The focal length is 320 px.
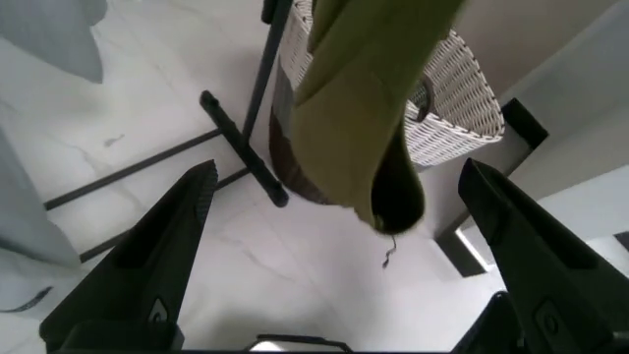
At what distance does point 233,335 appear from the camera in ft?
2.360

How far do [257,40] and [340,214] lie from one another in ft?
2.243

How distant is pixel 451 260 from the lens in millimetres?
1017

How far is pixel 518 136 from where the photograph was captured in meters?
1.484

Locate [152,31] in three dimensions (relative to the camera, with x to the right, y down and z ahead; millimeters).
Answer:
(-500, -461, 1004)

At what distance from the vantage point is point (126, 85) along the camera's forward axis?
896 millimetres

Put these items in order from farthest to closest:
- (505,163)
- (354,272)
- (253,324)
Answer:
(505,163), (354,272), (253,324)

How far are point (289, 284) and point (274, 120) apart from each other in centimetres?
41.8

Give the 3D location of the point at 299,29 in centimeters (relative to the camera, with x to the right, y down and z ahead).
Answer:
(-2.1, -26.2, 56.2)

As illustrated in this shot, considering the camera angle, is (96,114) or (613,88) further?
(613,88)

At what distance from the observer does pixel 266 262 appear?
820 millimetres

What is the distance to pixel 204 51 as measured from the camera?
1040 millimetres

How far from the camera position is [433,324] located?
89.9 centimetres

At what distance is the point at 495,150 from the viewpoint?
1375mm

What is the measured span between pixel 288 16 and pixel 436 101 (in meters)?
0.454

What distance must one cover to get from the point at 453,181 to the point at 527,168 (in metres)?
0.275

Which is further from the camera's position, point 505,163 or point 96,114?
point 505,163

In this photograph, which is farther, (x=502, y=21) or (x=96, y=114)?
(x=502, y=21)

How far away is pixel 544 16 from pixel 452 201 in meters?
0.691

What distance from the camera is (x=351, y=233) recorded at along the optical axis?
0.940 meters

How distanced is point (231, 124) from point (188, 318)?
51.4 cm

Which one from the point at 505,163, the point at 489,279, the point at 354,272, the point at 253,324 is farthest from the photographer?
the point at 505,163

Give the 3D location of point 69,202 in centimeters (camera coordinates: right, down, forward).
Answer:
(-55.1, 5.5, 72.3)
